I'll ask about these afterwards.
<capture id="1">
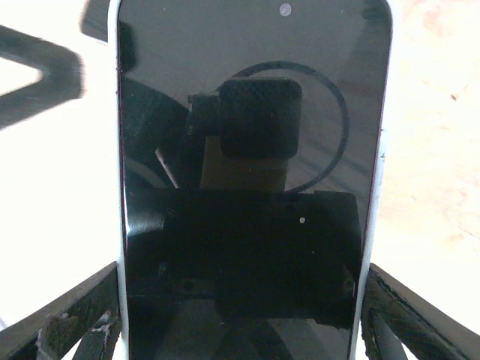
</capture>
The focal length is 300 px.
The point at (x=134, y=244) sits 3.3in from the camera.
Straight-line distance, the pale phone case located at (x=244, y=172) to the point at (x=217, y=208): 0.5in.
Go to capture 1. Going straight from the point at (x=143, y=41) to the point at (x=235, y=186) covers 1.7in.
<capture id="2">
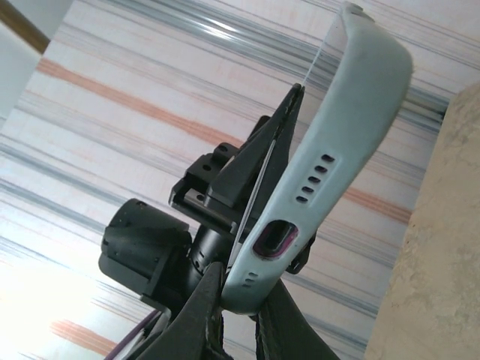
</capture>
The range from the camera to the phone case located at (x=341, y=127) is 2.1in.
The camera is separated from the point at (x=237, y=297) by 3.1in.
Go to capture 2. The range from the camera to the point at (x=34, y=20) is 73.8in.
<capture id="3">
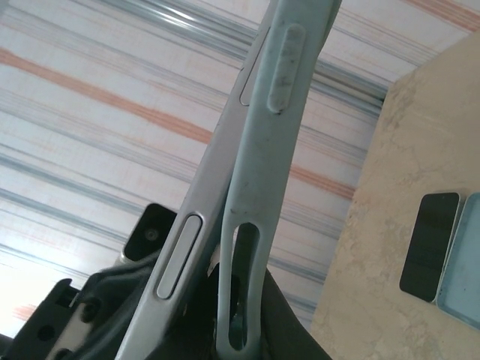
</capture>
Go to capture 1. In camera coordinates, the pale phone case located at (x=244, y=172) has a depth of 3.2in.
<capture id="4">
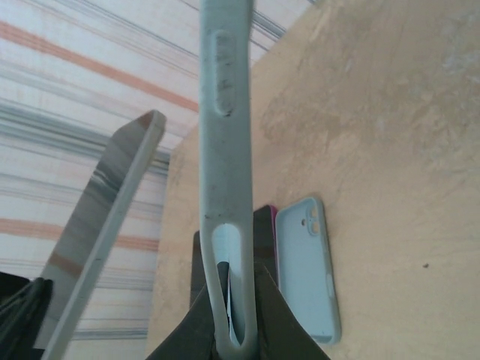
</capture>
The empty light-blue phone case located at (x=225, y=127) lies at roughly 2.6in from the camera.
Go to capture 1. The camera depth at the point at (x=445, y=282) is 5.5in.
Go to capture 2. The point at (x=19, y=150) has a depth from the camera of 27.3in.
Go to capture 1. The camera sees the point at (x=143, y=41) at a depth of 3.0in.
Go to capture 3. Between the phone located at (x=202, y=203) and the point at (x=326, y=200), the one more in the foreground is the phone located at (x=202, y=203).
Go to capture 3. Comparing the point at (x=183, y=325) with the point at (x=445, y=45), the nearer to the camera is the point at (x=183, y=325).
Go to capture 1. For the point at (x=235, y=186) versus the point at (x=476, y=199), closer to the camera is the point at (x=235, y=186).
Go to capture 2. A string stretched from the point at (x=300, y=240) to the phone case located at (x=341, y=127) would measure 1.1in.
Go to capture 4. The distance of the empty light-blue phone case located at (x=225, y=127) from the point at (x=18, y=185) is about 32.9in.
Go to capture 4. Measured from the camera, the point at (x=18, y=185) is 27.9in away.
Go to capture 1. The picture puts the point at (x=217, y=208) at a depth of 3.2in.
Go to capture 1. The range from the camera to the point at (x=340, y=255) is 3.3in.
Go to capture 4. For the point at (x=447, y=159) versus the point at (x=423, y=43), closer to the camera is the point at (x=447, y=159).
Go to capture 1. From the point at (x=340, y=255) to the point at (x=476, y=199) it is 3.9in.
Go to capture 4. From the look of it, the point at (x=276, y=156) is 16.9in from the camera.
